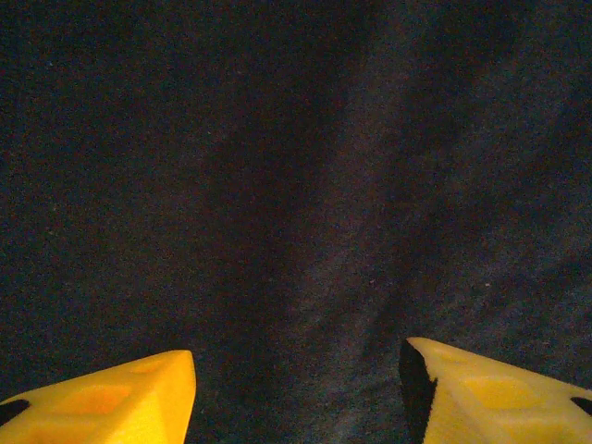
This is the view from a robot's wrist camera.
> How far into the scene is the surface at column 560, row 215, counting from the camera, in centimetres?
12.0 centimetres.
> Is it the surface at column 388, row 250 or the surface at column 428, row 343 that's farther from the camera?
The surface at column 388, row 250.
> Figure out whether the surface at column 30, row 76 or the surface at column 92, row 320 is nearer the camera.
The surface at column 30, row 76.
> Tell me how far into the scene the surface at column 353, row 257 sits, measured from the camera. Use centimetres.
12.3 centimetres.
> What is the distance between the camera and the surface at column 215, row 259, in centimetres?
12.1 centimetres.
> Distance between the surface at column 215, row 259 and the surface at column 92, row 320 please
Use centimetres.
4.9 centimetres.
